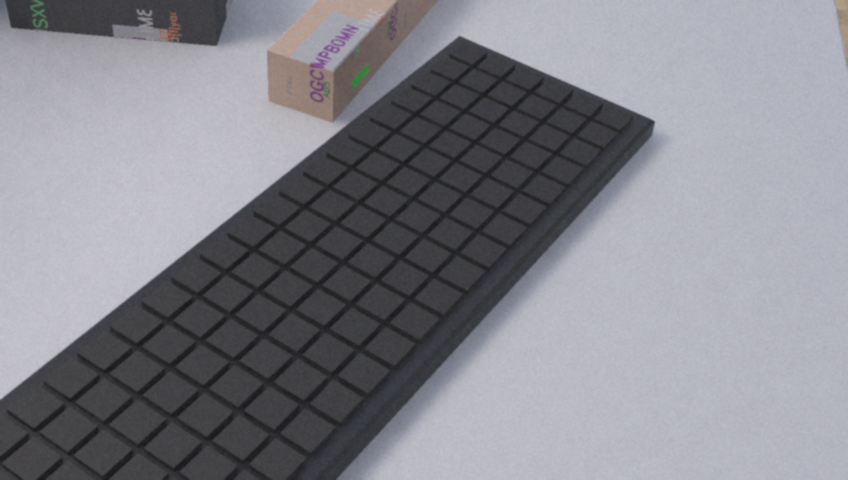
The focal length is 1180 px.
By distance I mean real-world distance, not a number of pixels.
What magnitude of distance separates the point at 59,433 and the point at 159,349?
5.6cm

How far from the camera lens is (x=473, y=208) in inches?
22.95

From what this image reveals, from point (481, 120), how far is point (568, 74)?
8.9 cm

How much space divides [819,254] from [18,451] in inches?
15.41

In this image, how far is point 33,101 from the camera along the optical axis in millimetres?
650

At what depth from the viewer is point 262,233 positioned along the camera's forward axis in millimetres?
561

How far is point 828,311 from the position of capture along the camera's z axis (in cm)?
57.0

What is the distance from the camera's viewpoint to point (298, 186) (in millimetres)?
587

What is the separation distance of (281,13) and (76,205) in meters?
0.203

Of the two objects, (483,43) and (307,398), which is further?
(483,43)

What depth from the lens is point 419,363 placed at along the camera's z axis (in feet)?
1.680

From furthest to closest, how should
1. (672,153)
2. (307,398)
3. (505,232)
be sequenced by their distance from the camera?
(672,153)
(505,232)
(307,398)

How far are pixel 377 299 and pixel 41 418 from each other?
0.152m

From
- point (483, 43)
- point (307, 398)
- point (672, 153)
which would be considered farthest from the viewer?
point (483, 43)

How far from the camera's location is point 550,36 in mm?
728

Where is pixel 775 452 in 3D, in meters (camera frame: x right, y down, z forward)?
(0.151, 0.091, 0.507)

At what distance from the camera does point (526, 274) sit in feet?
1.889

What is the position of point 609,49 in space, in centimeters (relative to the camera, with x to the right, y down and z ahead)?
(11.3, -11.6, 72.2)

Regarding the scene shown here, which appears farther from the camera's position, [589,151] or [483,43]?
[483,43]

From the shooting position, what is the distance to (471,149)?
0.616 meters

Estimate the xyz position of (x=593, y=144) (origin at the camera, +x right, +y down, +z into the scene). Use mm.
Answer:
(90, -51, 628)

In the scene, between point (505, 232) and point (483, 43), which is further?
point (483, 43)

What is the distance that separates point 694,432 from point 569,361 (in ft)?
0.208
